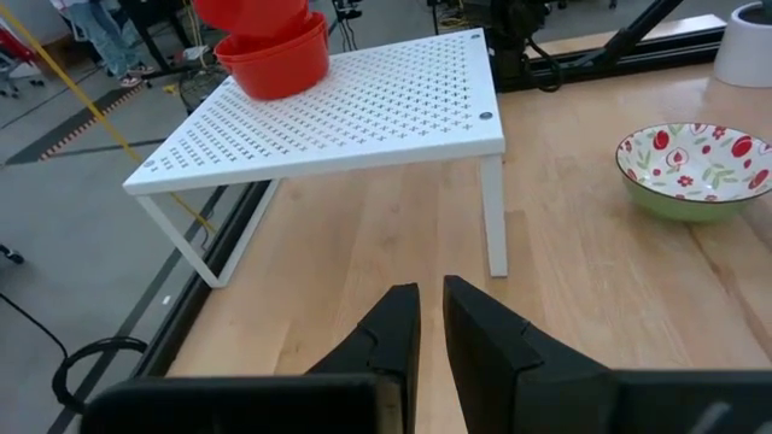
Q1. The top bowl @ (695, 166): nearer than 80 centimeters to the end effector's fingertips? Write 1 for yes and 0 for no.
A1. 1

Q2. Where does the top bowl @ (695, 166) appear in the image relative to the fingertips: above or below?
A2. above

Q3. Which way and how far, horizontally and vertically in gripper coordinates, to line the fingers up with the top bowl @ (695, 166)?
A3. right: 29.5 centimeters, down: 2.5 centimeters

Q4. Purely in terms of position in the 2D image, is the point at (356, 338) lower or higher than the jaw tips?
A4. lower

